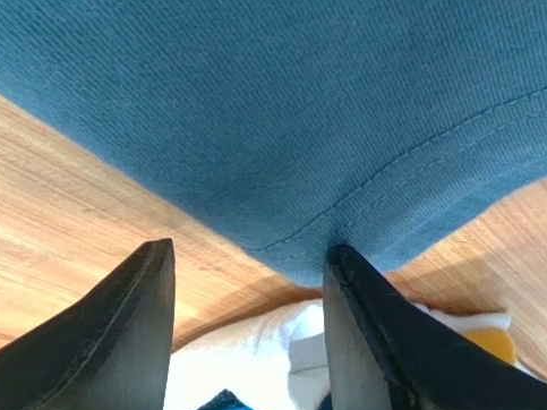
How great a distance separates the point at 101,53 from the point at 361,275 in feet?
0.18

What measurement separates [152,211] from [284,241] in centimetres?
2.9

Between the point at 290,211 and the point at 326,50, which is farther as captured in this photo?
the point at 290,211

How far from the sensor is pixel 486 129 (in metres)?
0.14

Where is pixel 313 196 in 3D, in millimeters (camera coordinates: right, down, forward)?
(8, -2, 148)

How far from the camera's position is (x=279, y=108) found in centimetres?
12.5

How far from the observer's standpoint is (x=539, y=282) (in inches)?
8.32

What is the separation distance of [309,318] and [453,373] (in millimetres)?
108

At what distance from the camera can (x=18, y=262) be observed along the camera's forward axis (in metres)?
0.16

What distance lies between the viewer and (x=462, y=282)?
204mm

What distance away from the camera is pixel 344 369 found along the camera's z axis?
110 millimetres

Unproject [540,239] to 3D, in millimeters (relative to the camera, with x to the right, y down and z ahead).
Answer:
(67, 9, 187)

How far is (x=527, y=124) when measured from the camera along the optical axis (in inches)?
5.41

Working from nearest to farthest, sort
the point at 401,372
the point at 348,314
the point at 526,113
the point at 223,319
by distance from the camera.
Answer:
the point at 401,372
the point at 348,314
the point at 526,113
the point at 223,319

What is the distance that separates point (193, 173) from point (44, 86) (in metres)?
0.04

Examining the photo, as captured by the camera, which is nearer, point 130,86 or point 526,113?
point 130,86

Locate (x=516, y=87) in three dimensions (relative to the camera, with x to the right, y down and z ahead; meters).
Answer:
(0.043, -0.021, 0.131)

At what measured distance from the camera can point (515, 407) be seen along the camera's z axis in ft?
0.23

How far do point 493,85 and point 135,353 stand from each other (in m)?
0.08

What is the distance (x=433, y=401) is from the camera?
6.9 cm

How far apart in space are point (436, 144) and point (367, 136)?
0.049ft

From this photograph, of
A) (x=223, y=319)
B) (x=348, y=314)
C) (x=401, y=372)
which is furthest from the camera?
(x=223, y=319)

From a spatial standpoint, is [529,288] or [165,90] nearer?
[165,90]
